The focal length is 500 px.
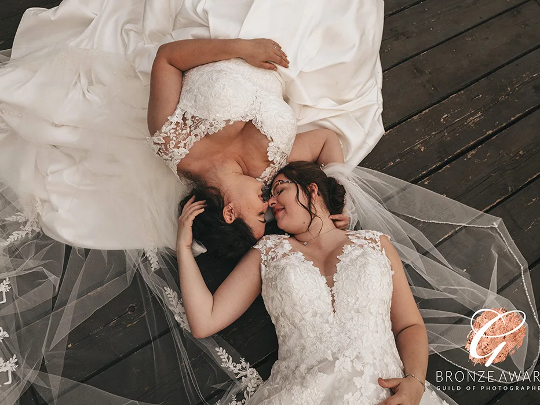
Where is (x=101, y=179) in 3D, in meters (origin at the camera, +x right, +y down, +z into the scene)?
(-0.81, -0.11, 2.40)

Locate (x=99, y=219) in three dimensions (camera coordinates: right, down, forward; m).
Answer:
(-0.80, 0.08, 2.35)

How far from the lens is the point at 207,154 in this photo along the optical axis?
2.26m

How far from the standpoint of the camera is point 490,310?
235 centimetres

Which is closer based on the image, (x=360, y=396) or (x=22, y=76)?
(x=360, y=396)

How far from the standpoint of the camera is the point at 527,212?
112 inches

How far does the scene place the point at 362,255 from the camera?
2.08 metres

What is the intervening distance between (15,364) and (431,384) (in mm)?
1839

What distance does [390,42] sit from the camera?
10.5ft

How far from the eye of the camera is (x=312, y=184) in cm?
227

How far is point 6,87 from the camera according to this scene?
240 centimetres

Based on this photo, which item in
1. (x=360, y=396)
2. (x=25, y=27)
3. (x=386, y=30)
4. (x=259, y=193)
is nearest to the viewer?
(x=360, y=396)

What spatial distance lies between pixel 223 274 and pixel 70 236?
74 centimetres

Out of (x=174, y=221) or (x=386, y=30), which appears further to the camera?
(x=386, y=30)

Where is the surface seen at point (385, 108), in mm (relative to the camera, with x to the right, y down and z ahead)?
(688, -566, 3042)

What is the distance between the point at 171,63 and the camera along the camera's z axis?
2.28 meters

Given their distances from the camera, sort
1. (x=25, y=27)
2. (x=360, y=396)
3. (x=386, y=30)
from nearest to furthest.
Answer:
(x=360, y=396) < (x=25, y=27) < (x=386, y=30)

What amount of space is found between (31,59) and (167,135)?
95cm

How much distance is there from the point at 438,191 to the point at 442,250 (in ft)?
1.46

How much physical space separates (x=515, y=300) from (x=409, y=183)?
0.76 m

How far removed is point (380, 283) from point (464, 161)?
1265mm

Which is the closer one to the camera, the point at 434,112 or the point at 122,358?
the point at 122,358

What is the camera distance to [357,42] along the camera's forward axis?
2584 mm
